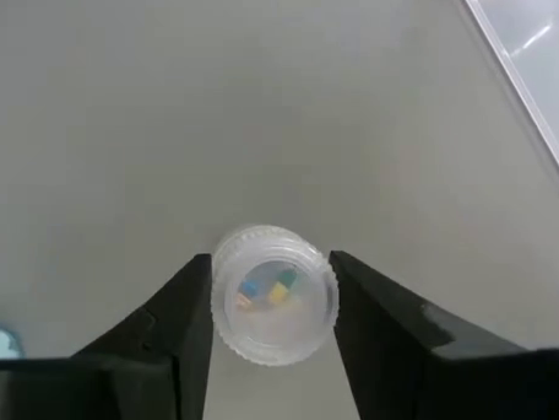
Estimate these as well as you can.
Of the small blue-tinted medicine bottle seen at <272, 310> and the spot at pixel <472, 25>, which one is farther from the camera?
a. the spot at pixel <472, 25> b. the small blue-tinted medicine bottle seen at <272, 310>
a.
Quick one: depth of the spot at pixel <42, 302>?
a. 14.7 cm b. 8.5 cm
a.
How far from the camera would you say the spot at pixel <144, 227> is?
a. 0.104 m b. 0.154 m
b.
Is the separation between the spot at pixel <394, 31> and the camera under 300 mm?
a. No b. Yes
b.
